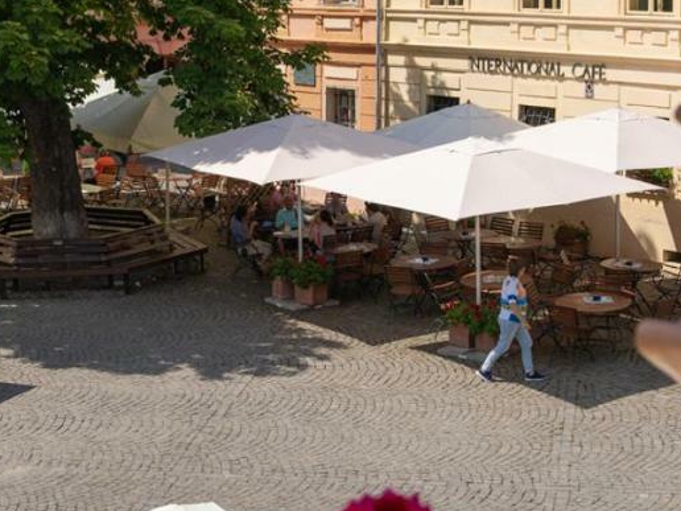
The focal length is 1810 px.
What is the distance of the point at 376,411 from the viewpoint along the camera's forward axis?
18418mm

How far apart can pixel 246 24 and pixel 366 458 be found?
10.0m

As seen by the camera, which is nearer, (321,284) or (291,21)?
(321,284)

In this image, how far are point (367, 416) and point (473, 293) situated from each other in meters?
4.50

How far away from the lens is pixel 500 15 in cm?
2927

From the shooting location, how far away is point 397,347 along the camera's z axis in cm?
2141

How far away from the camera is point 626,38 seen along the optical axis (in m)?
26.8

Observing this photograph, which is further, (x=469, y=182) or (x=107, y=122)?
(x=107, y=122)

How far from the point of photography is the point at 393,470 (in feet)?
53.4

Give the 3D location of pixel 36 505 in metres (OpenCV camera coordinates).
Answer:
(-2.54, 2.09, 15.00)

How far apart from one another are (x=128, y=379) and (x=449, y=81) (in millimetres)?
12500

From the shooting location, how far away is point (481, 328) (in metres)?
20.8

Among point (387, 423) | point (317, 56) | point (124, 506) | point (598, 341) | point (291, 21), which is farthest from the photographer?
point (291, 21)

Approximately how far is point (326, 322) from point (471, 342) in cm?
241

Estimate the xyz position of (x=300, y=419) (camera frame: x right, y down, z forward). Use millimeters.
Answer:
(-402, 1628, 18011)

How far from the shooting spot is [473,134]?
26.0m

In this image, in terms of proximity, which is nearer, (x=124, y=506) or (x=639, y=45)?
(x=124, y=506)

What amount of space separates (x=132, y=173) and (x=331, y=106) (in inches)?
179

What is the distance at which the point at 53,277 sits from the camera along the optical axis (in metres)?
24.4

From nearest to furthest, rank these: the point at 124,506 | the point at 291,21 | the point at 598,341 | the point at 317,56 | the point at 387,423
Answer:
the point at 124,506 → the point at 387,423 → the point at 598,341 → the point at 317,56 → the point at 291,21

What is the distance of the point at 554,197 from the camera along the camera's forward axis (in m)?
20.6

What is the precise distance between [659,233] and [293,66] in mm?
5642

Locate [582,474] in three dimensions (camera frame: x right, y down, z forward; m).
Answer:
(2.12, 1.93, 16.11)
